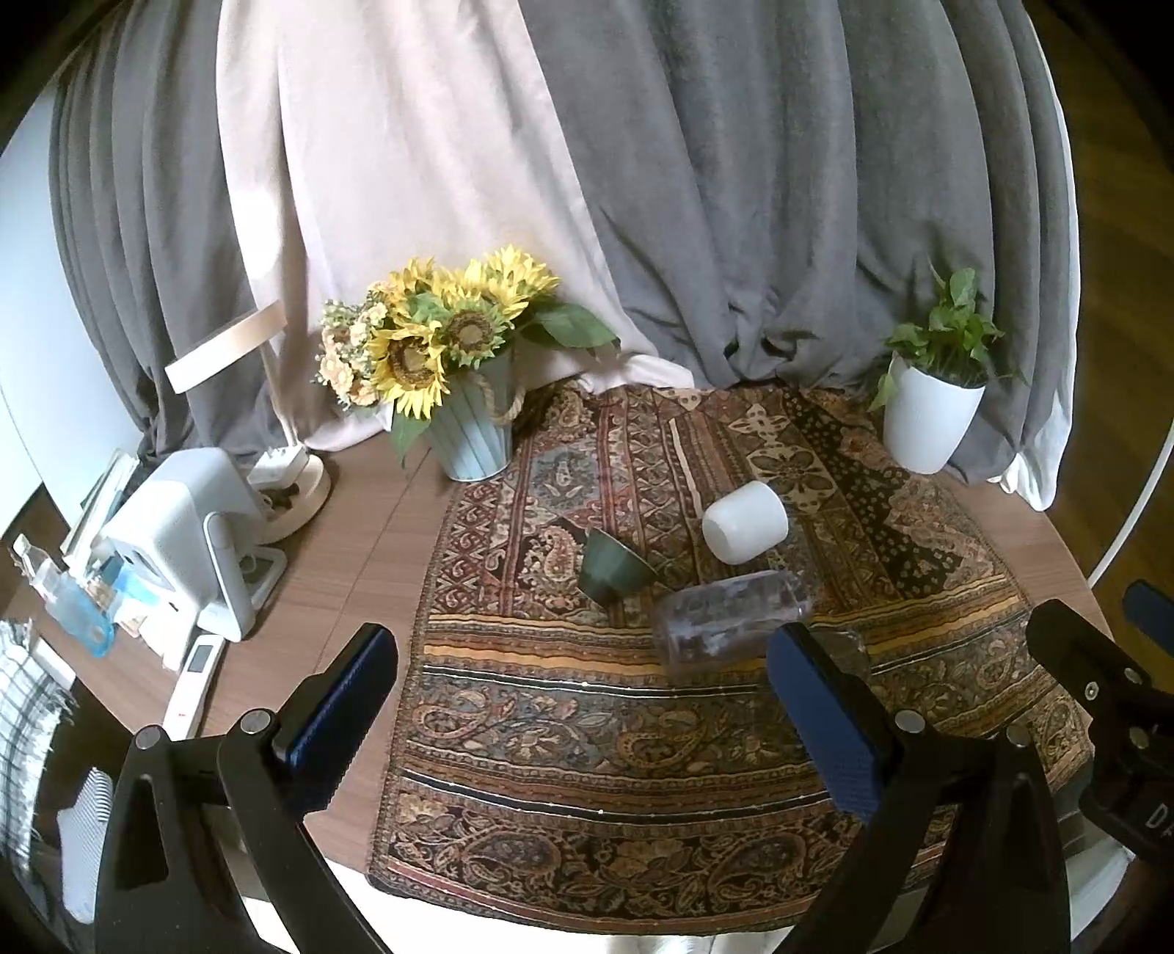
Query: Which of the pale vase or the white cup at (745,523) would a right-to-left scan of the image pass over second?
Result: The pale vase.
Query: To bring the white pot at (928,418) to the middle of the view, should the viewport pan right or left?
Result: Right.
Query: If the white pot at (928,418) were nudged toward the picture's centre line, which way would it travel, right or left?
Result: Left.
